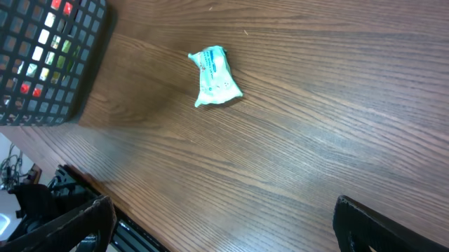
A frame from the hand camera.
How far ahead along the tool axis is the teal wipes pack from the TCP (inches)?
12.6

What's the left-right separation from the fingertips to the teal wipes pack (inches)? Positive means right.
-0.3

